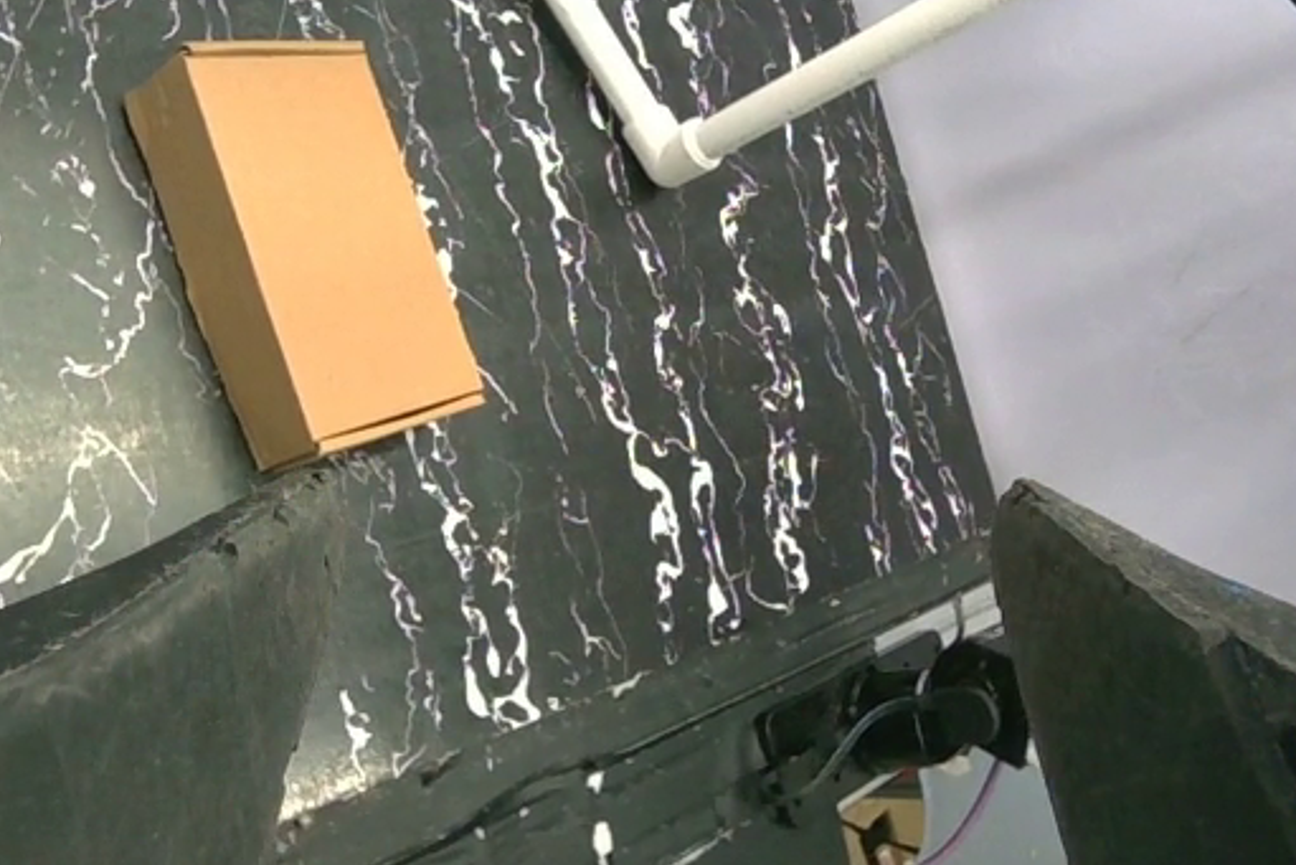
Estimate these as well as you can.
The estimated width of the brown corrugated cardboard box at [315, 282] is 4.2 in.
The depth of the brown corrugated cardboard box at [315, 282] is 18.7 in.
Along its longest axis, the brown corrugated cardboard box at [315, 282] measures 7.2 in.
